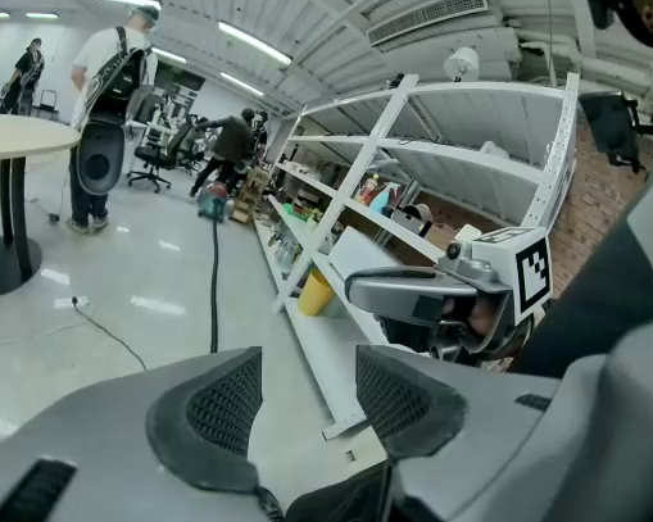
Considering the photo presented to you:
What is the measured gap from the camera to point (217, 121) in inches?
80.80

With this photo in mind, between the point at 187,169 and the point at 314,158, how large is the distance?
2.983 metres

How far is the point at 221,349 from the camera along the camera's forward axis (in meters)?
0.989

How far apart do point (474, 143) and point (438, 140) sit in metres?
0.344

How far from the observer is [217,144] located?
2239 mm

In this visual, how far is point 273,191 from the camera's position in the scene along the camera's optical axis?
8.579 feet

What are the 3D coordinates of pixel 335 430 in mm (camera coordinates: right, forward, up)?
(63, 849, -893)

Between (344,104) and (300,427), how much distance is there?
2.627 m

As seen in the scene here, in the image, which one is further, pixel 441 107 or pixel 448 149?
pixel 441 107

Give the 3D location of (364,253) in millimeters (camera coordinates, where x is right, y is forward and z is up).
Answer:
(210, 1054, 41)

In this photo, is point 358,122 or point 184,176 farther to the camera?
point 184,176

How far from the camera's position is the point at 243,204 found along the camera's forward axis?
2.662 m

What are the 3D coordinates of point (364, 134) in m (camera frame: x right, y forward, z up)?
(0.513, 2.192, 1.607)

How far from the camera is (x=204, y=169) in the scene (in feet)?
8.174

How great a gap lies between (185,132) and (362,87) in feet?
9.739

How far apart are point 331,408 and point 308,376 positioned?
0.316 metres

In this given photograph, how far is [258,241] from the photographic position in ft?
8.194

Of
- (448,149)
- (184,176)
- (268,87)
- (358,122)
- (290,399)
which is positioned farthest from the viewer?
(268,87)

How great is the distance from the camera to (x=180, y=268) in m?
1.280

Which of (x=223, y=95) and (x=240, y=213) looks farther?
(x=223, y=95)

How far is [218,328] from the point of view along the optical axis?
1095mm

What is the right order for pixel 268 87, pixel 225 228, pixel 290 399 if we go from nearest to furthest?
1. pixel 290 399
2. pixel 225 228
3. pixel 268 87

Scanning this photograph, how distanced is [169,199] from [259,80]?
4.553m
